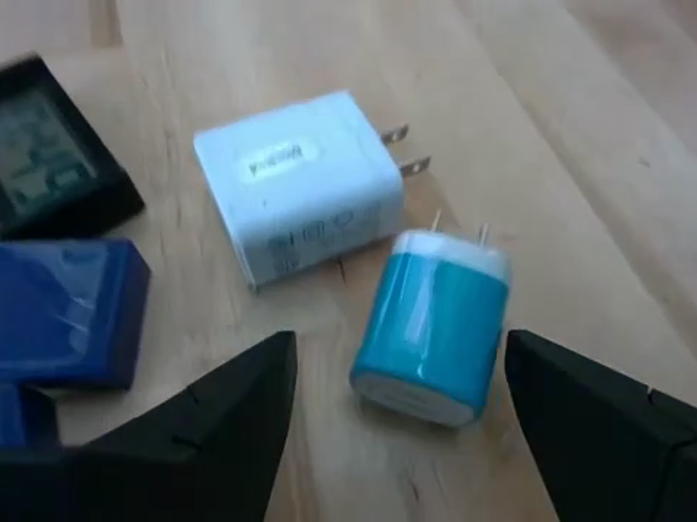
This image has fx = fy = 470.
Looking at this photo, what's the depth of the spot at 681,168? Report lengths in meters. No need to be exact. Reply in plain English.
The range from the camera to the spot at 681,168 is 0.15 meters.

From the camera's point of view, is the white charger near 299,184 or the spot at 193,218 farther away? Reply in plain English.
In this photo, of the spot at 193,218 and the white charger near 299,184, the more distant one is the spot at 193,218.

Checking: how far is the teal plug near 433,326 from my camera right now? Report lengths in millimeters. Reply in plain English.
The range from the camera to the teal plug near 433,326 is 92 millimeters.

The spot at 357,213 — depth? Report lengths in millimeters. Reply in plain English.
From where the picture was taken, the spot at 357,213 is about 115 millimeters away.

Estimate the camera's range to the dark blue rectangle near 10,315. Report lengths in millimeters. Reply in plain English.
From the lens, the dark blue rectangle near 10,315 is about 103 millimeters away.

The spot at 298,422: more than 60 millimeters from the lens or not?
yes

